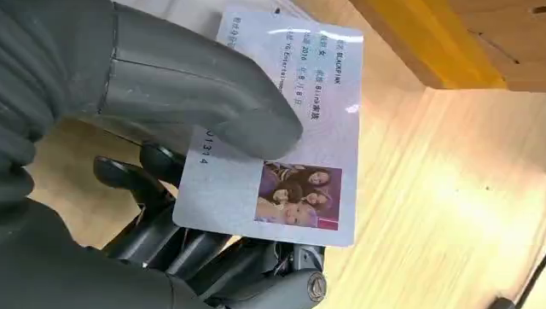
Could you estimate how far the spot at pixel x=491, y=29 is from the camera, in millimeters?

About 180 mm from the camera.

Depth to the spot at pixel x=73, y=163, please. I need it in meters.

I'd estimate 0.178 m.

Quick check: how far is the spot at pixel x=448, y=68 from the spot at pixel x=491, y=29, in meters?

approx 0.052 m

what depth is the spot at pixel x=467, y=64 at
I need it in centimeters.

Roughly 21.7 cm.

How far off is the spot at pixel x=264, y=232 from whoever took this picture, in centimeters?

I'd say 12.0 cm.

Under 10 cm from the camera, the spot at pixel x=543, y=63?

nope

